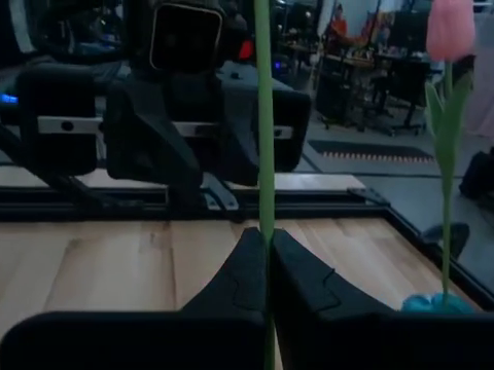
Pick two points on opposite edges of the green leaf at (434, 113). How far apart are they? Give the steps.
Actual size ~ 4.0 cm
Opposite edges: (434, 86), (434, 137)
Size in pixels = 137 - 86 = 51 px
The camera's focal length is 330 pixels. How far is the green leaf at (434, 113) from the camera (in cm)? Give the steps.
Depth = focal length * actual size / size in pixels = 330 * 4.0 / 51 = 25.9 cm
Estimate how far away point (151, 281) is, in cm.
39.6
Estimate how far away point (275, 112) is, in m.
0.242
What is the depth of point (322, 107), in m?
4.632
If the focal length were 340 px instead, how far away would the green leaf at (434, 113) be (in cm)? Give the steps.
Depth = focal length * actual size / size in pixels = 340 * 4.0 / 51 = 26.7 cm
